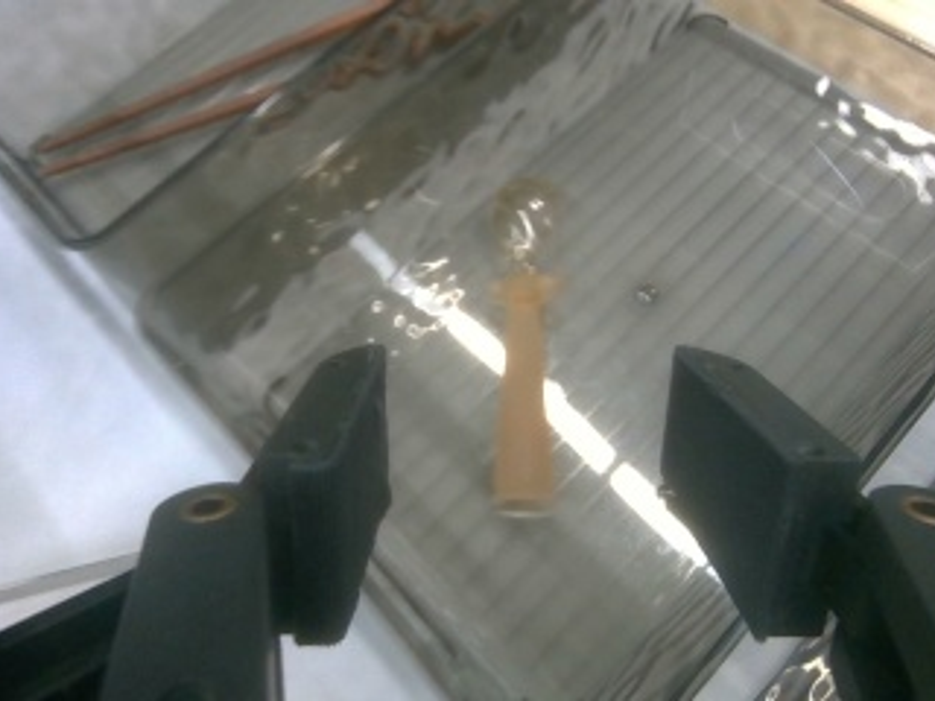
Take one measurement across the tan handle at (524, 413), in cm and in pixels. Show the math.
Actual size ≈ 8.1 cm
Edge pixels: (524, 273), (524, 512)
Apparent size = 512 − 273 = 239 px
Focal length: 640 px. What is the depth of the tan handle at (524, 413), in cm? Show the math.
Distance from the camera = focal length × actual size / apparent size = 640 × 8.1 / 239 = 21.7 cm
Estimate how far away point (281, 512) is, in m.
0.071
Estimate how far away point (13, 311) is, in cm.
25.8
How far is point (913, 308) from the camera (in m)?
0.221
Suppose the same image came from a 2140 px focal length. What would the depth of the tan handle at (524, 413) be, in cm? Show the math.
Distance from the camera = focal length × actual size / apparent size = 2140 × 8.1 / 239 = 72.5 cm
